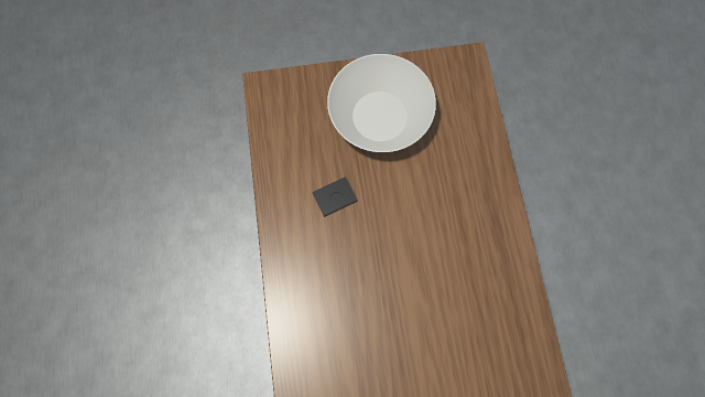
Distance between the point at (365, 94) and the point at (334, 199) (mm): 256
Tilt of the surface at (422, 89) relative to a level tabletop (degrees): 56
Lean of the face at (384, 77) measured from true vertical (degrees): 38
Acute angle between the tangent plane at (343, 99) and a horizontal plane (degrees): 53
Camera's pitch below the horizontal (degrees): 74
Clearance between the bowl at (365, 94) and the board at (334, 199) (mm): 75
